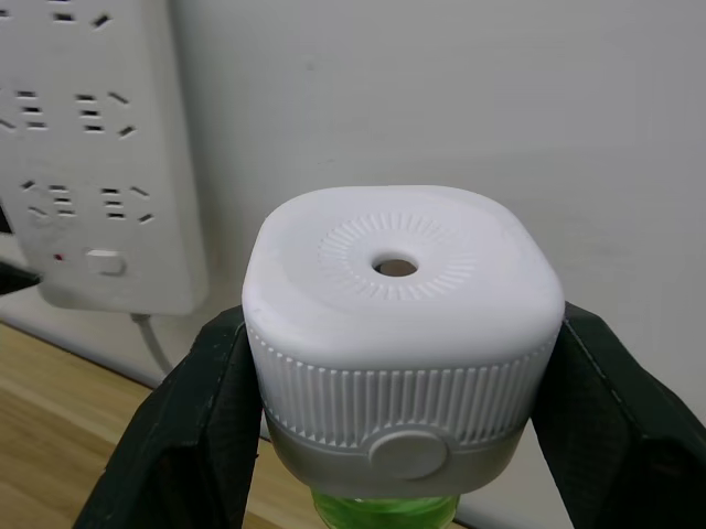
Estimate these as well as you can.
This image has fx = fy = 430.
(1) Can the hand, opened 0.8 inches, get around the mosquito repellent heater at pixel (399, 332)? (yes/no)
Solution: No.
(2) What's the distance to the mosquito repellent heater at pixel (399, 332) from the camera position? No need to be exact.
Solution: Around 6 centimeters.
